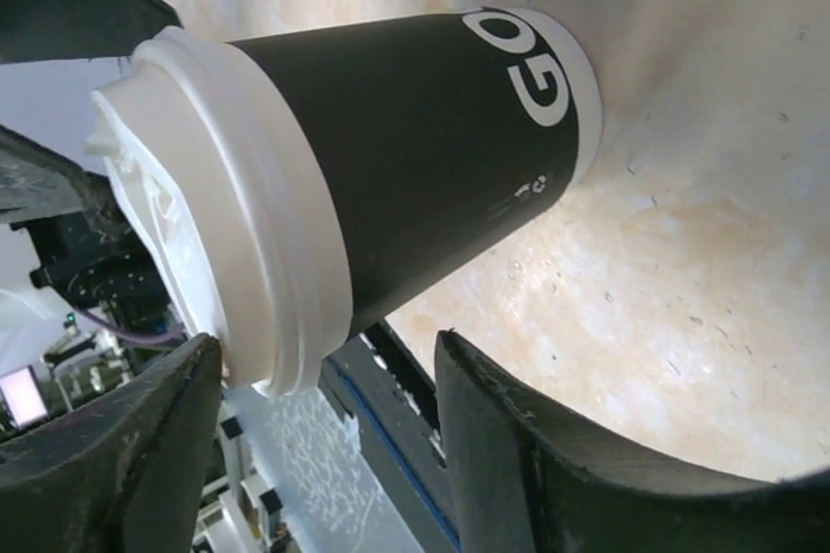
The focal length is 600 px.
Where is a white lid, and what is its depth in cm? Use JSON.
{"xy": [219, 184], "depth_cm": 11.3}
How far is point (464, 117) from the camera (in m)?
0.140
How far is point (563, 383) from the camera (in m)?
0.227
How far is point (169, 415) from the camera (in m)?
0.099
